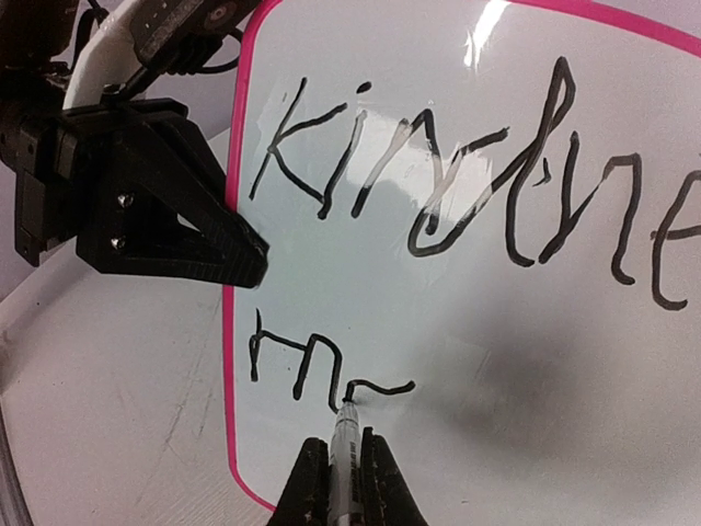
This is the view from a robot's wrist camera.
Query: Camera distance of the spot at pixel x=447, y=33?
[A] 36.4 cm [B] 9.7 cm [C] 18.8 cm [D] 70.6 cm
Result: B
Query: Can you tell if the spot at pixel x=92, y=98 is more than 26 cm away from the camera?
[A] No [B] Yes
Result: A
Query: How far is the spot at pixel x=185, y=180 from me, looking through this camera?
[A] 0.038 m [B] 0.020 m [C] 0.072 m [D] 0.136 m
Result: D
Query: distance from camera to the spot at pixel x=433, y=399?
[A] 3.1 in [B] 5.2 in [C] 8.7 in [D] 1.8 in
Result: B
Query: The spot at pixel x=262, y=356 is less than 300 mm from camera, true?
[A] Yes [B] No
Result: A
